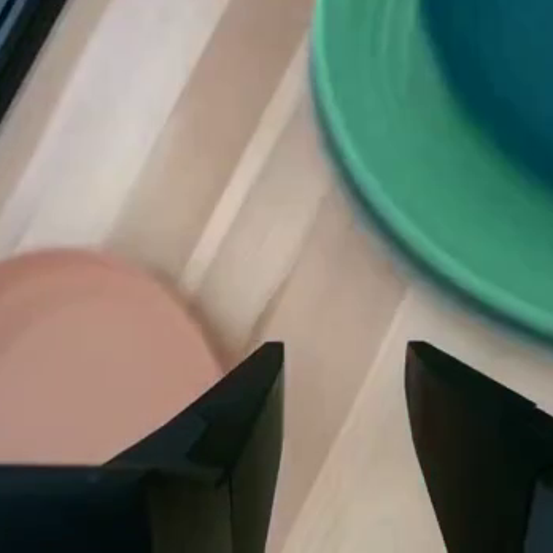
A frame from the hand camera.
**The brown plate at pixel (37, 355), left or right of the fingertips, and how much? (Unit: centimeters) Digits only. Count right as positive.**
-13.2

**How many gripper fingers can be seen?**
Two gripper fingers can be seen.

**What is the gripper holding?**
Nothing, it's empty

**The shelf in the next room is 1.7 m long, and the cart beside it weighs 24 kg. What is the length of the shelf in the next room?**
The shelf in the next room is 1.7 m long.

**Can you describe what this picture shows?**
A black two-fingered gripper is above a light wooden surface with a pinkish-orange round plate on one side and a green round plate with a dark teal round item on it on the other.

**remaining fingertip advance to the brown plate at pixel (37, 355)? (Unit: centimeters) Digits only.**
11.6

